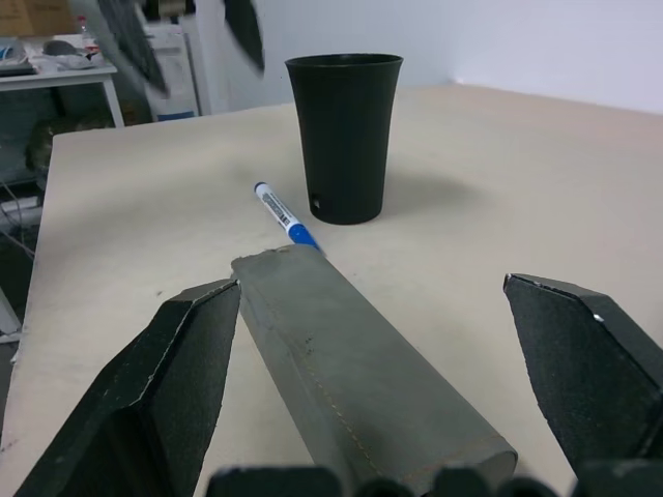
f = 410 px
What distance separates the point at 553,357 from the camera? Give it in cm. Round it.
Somewhere near 8 cm.
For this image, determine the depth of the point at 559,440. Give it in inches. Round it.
Looks like 3 in.
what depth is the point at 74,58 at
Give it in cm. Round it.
It's roughly 148 cm from the lens.
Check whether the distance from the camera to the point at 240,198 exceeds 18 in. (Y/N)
N
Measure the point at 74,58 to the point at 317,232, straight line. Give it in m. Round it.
Roughly 1.66 m in a straight line.
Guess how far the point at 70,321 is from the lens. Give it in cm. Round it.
It's about 21 cm away.
